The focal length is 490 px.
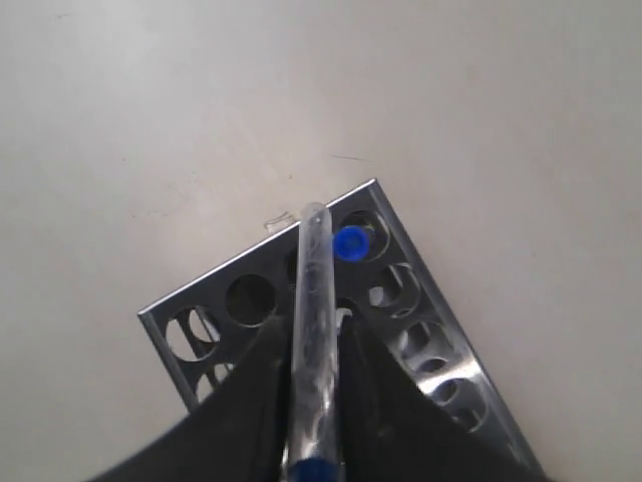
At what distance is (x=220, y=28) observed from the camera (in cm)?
29.2

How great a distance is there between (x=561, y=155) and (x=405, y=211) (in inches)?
3.77

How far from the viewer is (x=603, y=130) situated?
0.951ft

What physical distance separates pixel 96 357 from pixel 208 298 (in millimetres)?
123

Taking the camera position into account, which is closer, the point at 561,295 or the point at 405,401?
the point at 405,401

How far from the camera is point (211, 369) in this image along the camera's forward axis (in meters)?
0.20

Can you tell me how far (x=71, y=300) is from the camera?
27.9 centimetres

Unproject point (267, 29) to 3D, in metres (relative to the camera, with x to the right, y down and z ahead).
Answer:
(-0.031, -0.112, 0.292)

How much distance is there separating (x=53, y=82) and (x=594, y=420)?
14.30 inches

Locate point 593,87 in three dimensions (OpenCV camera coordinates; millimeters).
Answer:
(160, -77, 291)

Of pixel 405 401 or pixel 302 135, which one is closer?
pixel 405 401

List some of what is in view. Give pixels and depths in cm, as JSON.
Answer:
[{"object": "rack", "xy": [200, 311], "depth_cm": 19.8}]

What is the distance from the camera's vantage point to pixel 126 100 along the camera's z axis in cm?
28.9

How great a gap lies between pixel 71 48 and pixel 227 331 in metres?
0.20

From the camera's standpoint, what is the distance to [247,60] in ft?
0.95

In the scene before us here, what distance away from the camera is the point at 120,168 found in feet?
0.94

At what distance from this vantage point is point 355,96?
29.0cm
